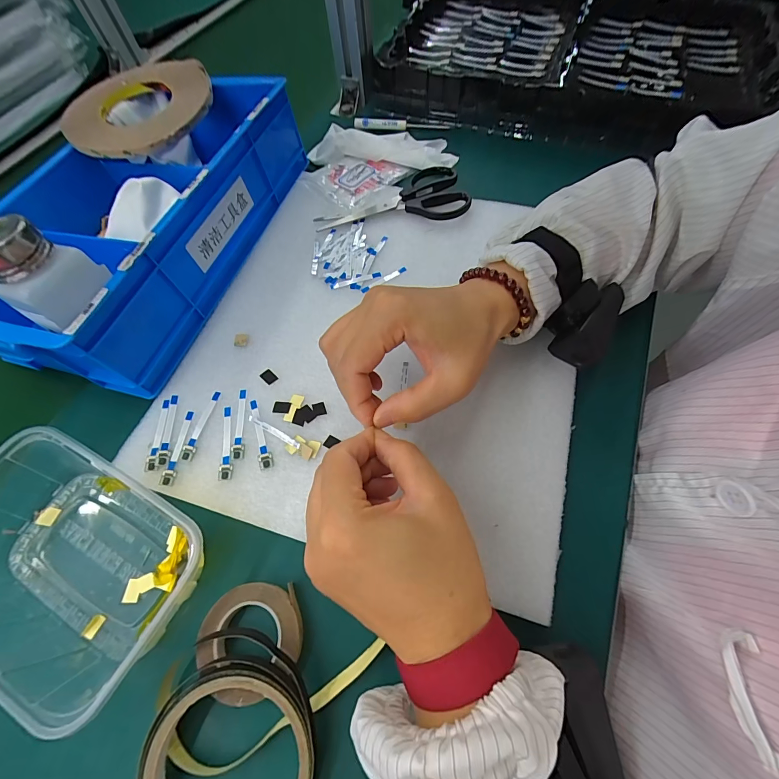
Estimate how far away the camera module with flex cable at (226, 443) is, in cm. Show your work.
Edge pixels: (230, 407), (224, 480)
Actual span ≈ 5.8 cm
Span in the image = √((230 - 224)² + (480 - 407)²) = 73 px
Focal length ≈ 360 px
Depth = focal length × actual span / span in the image = 360 × 5.8 / 73 = 28.6 cm
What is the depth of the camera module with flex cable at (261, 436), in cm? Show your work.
Edge pixels: (254, 399), (267, 468)
Actual span ≈ 5.6 cm
Span in the image = √((267 - 254)² + (468 - 399)²) = 70 px
Depth = focal length × actual span / span in the image = 360 × 5.6 / 70 = 28.8 cm
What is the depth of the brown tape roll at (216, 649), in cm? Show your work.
Edge pixels: (247, 583), (247, 706)
Actual span ≈ 7.8 cm
Span in the image = 706 - 583 = 123 px
Depth = focal length × actual span / span in the image = 360 × 7.8 / 123 = 22.8 cm
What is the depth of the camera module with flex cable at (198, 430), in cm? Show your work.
Edge pixels: (218, 391), (184, 460)
Actual span ≈ 6.2 cm
Span in the image = √((218 - 184)² + (460 - 391)²) = 77 px
Depth = focal length × actual span / span in the image = 360 × 6.2 / 77 = 29.0 cm
